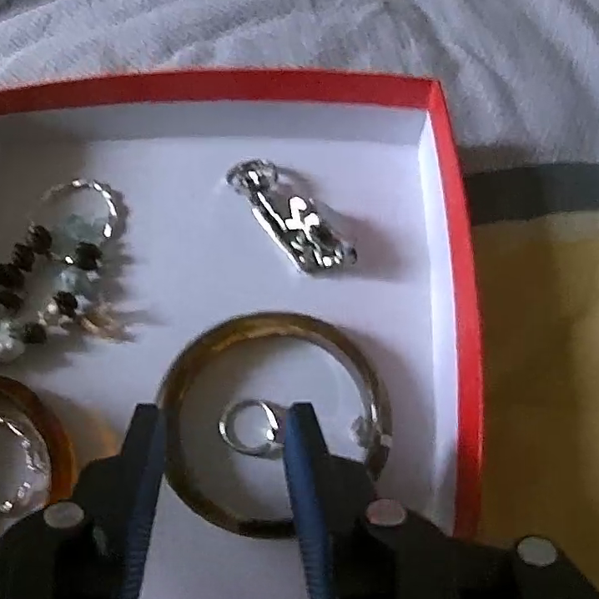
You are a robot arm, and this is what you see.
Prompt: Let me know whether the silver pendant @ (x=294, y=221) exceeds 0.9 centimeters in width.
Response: Yep

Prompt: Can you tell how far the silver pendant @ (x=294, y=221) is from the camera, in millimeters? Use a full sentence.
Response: From the lens, the silver pendant @ (x=294, y=221) is about 188 millimeters away.

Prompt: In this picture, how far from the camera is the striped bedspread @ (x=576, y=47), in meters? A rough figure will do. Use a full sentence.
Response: The camera is separated from the striped bedspread @ (x=576, y=47) by 0.21 meters.

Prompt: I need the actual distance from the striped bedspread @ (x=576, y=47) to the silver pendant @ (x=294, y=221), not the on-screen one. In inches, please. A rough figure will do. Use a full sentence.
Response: Taking depth into account, the striped bedspread @ (x=576, y=47) and the silver pendant @ (x=294, y=221) are 8 inches apart.

